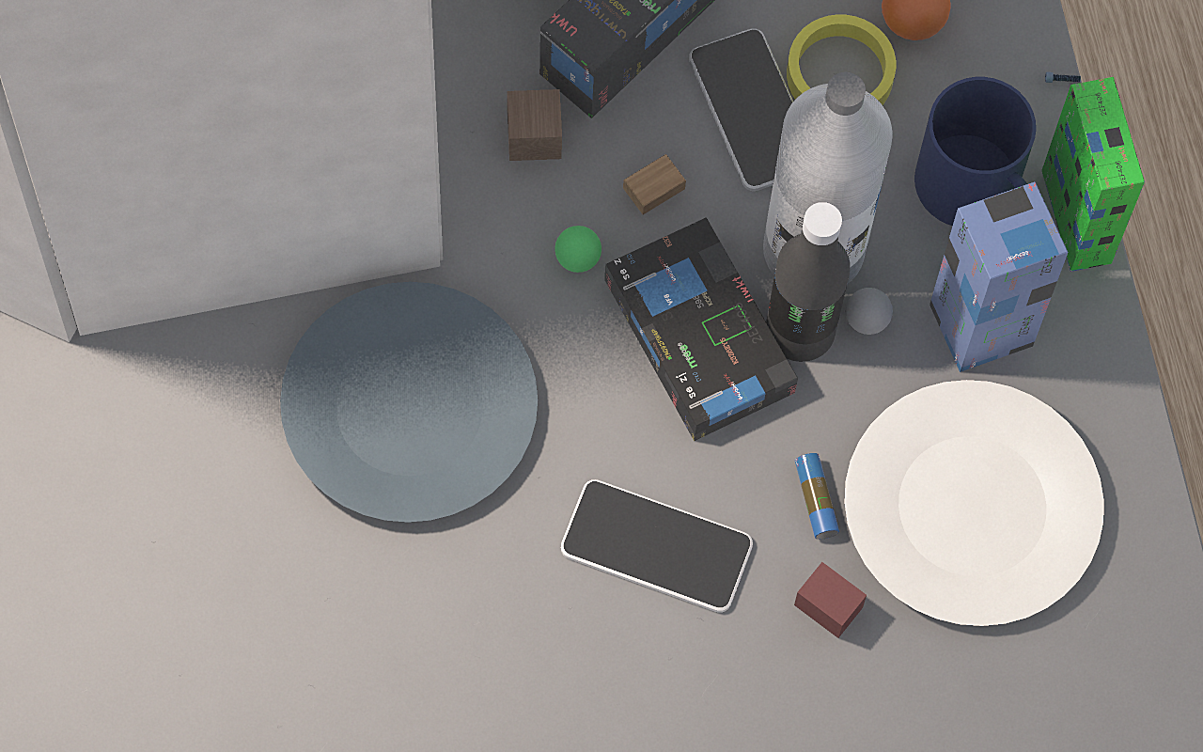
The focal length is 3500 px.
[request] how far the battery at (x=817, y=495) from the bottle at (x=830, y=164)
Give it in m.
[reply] 0.30
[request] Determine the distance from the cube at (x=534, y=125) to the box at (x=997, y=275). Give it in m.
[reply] 0.45
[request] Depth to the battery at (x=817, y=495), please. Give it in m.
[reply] 2.91
